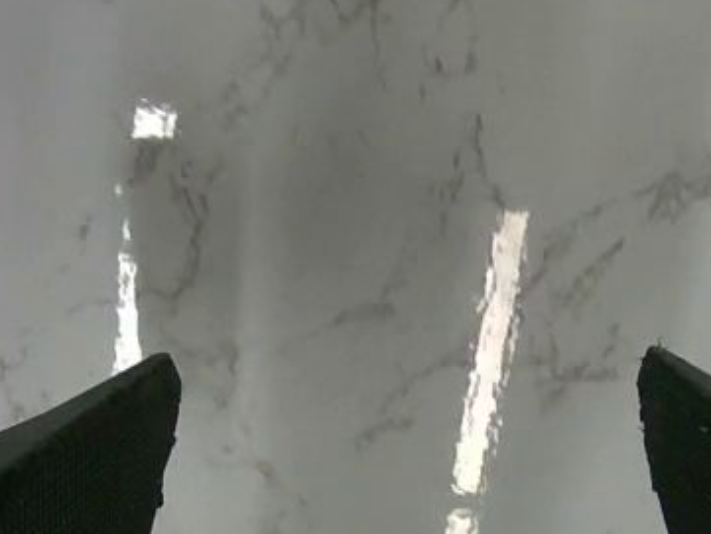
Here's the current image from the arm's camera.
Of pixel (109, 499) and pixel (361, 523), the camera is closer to pixel (109, 499).
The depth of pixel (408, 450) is 21.4 cm.
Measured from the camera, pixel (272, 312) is 20.2 cm away.
